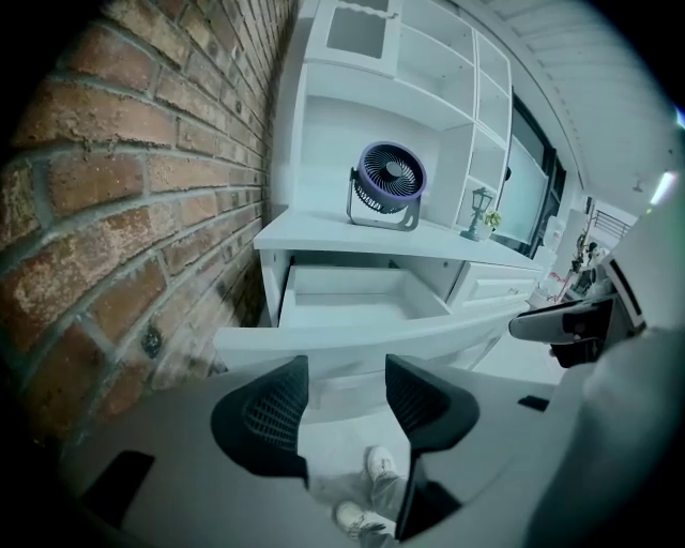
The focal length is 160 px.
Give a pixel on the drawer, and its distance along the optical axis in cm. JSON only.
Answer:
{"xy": [359, 304], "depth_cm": 36.5}

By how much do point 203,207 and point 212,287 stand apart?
153mm

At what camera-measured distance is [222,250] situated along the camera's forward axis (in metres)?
0.305

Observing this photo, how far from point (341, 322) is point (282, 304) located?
0.425 feet

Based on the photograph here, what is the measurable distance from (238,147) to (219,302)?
384 mm

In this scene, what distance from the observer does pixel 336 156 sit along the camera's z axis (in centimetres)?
68.0

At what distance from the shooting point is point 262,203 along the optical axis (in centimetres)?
59.7

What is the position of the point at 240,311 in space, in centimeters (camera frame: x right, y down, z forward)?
(-29.3, 10.1, 39.9)

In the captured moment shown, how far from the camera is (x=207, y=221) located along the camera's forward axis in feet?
0.778

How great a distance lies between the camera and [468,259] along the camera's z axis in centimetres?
28.0

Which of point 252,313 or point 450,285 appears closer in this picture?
point 450,285

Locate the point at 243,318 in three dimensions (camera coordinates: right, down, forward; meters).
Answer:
(-0.298, 0.124, 0.420)

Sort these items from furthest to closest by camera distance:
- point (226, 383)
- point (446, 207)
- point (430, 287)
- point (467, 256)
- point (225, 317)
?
point (446, 207), point (430, 287), point (225, 317), point (467, 256), point (226, 383)

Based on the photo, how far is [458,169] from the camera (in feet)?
1.842

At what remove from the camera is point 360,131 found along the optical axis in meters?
0.631

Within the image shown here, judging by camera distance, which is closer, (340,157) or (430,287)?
(430,287)

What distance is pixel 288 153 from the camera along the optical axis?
0.631 m

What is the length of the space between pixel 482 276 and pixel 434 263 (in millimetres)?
123
